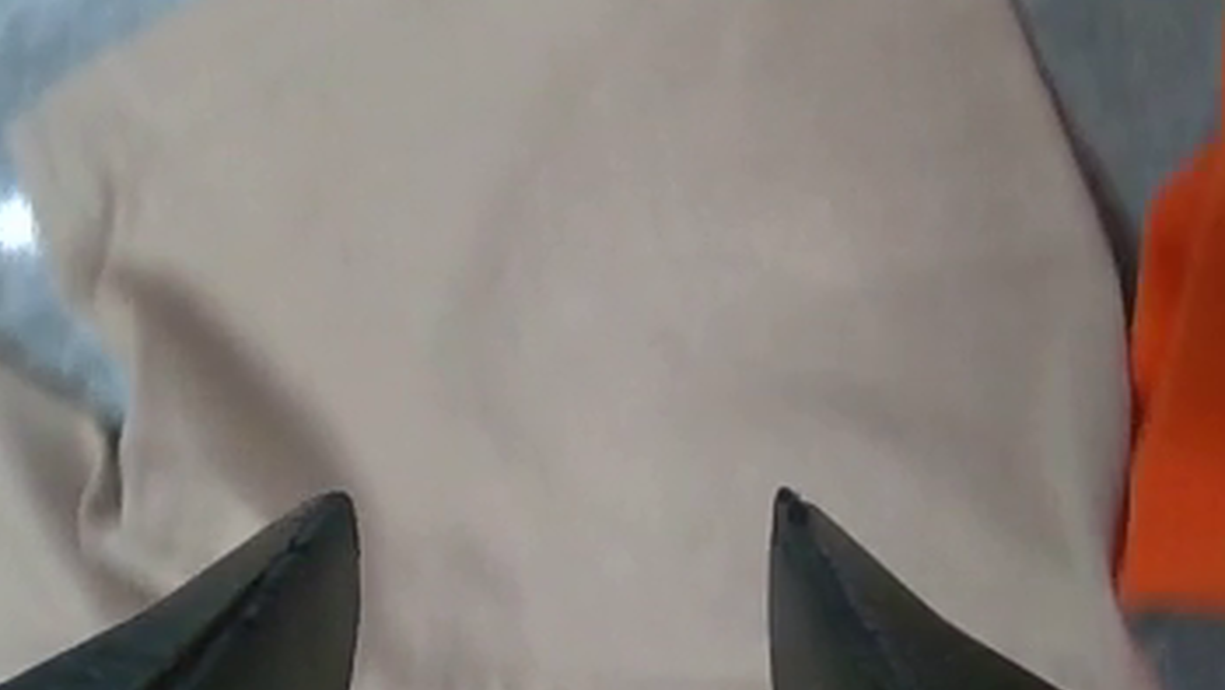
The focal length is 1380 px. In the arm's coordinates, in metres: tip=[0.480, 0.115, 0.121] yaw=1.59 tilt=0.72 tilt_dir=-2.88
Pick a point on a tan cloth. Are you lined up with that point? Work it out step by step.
Tan cloth: at (614, 183)
Where the gripper would land if it went straight down: (704, 361)
Gap right in the picture ≈ -0.016 m
Gap up in the picture ≈ 0.031 m
Picture right, in the arm's axes = (cos(yaw), sin(yaw)) = (cos(1.59), sin(1.59)) = (-0.019, 1.000)
Picture up, in the arm's axes = (-sin(yaw), cos(yaw)) = (-1.000, -0.019)
Move = gap right × picture right + gap up × picture up = -0.016 × (-0.019, 1.000) + 0.031 × (-1.000, -0.019) = (-0.031, -0.017) m
New position = tip + move = (0.480, 0.115) + (-0.031, -0.017) = (0.449, 0.098) m
Length of the move = √((-0.031)² + (-0.017)²) = 0.035 m
Lined up (within 0.02 m)? 0.035 ≥ 0.02, so no
